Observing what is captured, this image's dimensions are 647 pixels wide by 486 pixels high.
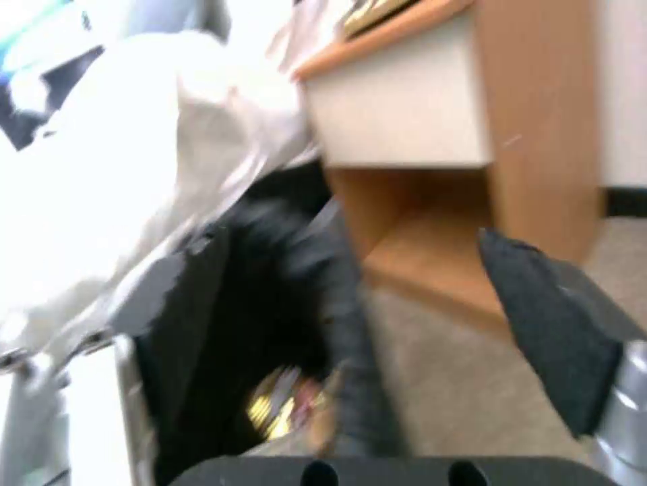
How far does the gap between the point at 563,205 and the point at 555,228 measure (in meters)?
0.036

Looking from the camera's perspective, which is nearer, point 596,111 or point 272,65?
point 596,111

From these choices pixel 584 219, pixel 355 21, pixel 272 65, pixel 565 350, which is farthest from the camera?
pixel 272 65

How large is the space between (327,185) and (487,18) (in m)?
0.493

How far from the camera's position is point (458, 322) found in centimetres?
65.0

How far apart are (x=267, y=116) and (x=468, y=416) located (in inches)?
22.49

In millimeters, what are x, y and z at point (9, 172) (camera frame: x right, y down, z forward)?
(-474, -80, 491)

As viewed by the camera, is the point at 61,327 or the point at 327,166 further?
the point at 327,166

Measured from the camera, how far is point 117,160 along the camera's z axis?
517 mm

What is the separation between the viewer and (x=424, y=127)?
464 mm

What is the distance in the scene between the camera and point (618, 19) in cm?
51.7

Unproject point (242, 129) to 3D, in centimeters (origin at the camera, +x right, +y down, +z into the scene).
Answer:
(-14.8, -15.5, 59.1)

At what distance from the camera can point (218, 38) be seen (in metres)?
0.731

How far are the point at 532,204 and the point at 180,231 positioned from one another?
0.581 metres

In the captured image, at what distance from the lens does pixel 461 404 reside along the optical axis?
1.775ft

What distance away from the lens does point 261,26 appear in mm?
701

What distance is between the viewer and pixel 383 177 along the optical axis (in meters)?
0.823
